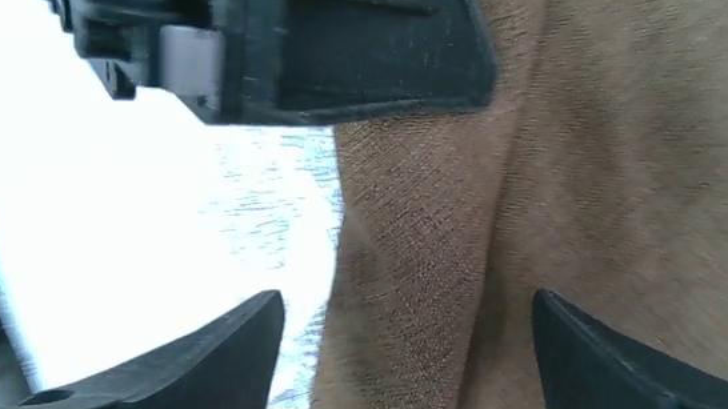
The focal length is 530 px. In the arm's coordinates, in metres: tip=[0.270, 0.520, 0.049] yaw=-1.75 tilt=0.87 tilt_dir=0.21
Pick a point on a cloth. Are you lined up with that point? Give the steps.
Cloth: at (646, 172)
Where the gripper would land if lowered vertically: (406, 302)
Error right in the picture ≈ 0.060 m
Error up in the picture ≈ 0.036 m
Picture right, in the arm's axes = (cos(yaw), sin(yaw)) = (cos(-1.75), sin(-1.75)) = (-0.178, -0.984)
Picture up, in the arm's axes = (-sin(yaw), cos(yaw)) = (0.984, -0.178)
Move = error right × picture right + error up × picture up = 0.060 × (-0.178, -0.984) + 0.036 × (0.984, -0.178) = (0.025, -0.065) m
New position = tip + move = (0.270, 0.520) + (0.025, -0.065) = (0.295, 0.455) m
Distance to move = √(0.025² + (-0.065)²) = 0.070 m
Lined up (within 0.02 m)? 0.070 ≥ 0.02, so no
